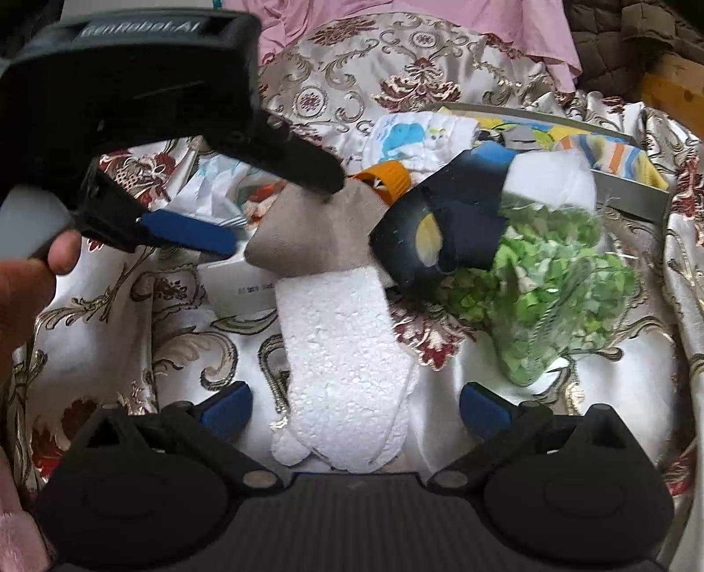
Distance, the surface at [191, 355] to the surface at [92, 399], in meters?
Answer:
It's about 0.076 meters.
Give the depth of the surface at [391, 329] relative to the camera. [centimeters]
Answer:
Roughly 15.8 centimeters from the viewpoint.
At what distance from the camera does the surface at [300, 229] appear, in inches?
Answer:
7.0 inches or so.
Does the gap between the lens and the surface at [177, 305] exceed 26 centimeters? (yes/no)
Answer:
no
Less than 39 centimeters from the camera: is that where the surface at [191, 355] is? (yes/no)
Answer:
yes
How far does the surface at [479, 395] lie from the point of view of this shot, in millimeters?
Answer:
Close to 113 millimeters.
